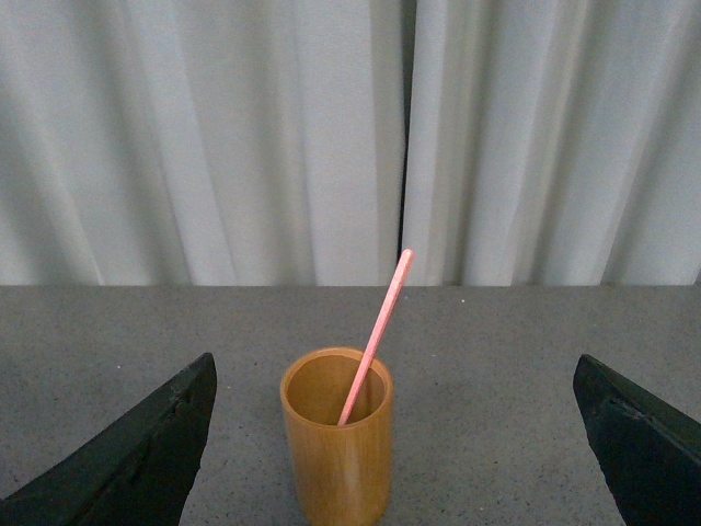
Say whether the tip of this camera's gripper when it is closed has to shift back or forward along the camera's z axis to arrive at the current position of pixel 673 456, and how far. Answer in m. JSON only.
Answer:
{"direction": "back", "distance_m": 0.028}

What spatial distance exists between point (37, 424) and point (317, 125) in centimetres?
45.1

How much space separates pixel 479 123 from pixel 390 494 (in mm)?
454

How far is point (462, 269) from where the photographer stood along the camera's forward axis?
683 millimetres

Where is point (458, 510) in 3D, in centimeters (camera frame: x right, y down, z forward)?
(8.8, 19.9, 35.7)

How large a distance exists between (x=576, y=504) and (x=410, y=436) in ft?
0.488

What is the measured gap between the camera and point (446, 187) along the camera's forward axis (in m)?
0.593

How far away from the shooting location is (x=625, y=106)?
0.529 meters

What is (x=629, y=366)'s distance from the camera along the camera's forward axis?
507mm

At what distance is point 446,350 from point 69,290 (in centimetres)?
57.1

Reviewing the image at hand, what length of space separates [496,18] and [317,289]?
0.422 metres

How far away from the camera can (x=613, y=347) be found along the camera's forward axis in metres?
0.536

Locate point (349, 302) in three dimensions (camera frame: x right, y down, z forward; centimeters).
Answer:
(-0.2, 4.9, 62.8)

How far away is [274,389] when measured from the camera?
0.481 m

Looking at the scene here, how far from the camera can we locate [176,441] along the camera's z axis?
0.081 metres

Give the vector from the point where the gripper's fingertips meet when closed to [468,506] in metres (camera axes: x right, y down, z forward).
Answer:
(0.089, 0.176, 0.260)

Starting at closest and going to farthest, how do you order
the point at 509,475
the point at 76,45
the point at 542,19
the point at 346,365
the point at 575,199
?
the point at 346,365
the point at 509,475
the point at 542,19
the point at 76,45
the point at 575,199

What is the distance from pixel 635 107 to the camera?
523mm

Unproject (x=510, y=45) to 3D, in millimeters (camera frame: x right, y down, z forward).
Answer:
(187, -261, 506)

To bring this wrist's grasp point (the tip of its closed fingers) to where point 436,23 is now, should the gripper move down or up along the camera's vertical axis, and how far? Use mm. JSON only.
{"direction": "up", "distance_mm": 291}

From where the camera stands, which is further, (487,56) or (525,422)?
(487,56)

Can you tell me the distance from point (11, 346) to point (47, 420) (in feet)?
0.556

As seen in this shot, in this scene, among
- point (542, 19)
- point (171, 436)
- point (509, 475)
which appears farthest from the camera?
point (542, 19)

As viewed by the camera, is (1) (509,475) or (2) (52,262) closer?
(1) (509,475)

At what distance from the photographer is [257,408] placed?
458mm

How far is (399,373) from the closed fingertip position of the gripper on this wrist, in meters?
0.415

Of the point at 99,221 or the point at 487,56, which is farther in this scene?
the point at 99,221
